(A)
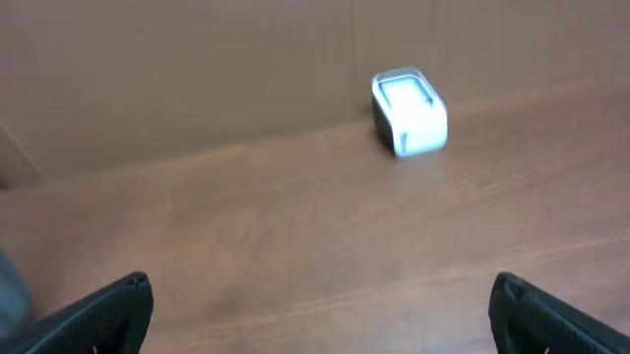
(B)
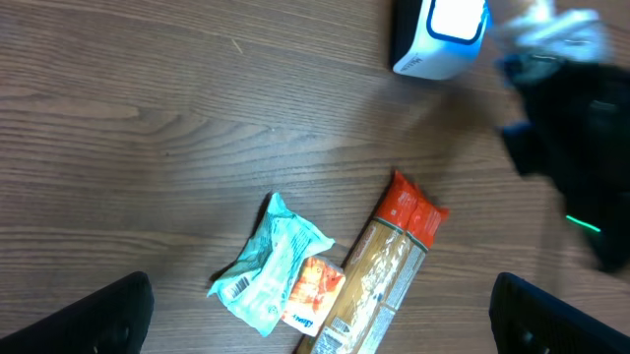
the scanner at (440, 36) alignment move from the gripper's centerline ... 136 millimetres to the right / 59 millimetres up
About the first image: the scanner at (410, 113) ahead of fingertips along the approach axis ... 414 millimetres
